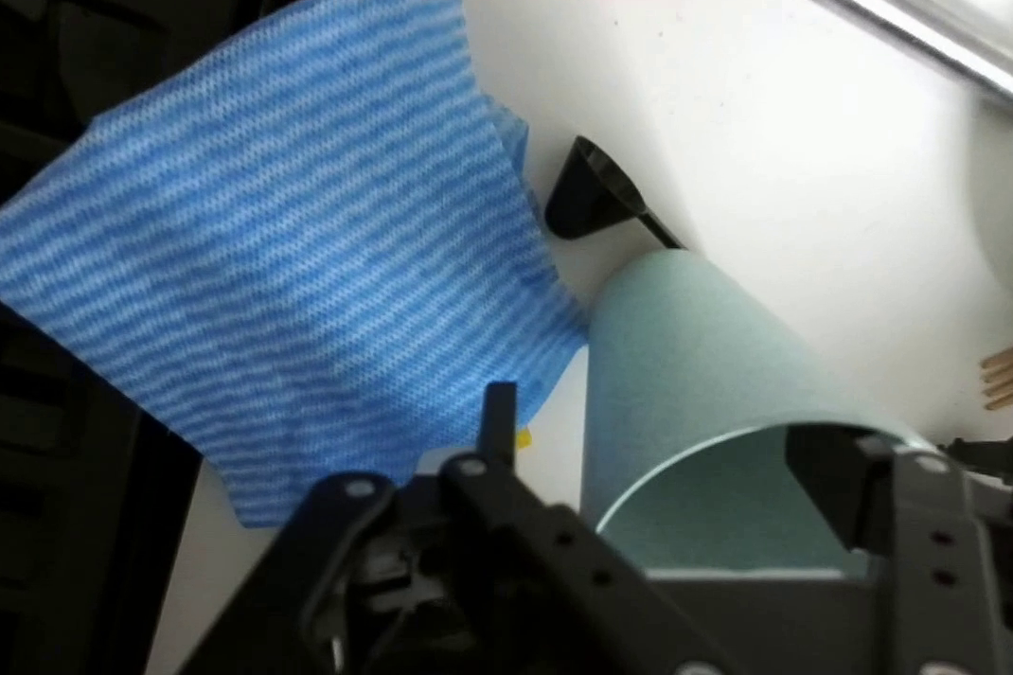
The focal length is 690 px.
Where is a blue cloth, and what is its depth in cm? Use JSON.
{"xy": [297, 239], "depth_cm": 19.4}
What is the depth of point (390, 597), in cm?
11.5
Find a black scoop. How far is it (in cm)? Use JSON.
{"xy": [589, 198], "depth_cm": 25.0}
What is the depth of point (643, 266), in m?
0.257
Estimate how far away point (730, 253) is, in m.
0.273
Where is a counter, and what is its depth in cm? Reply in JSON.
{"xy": [817, 230], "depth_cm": 27.4}
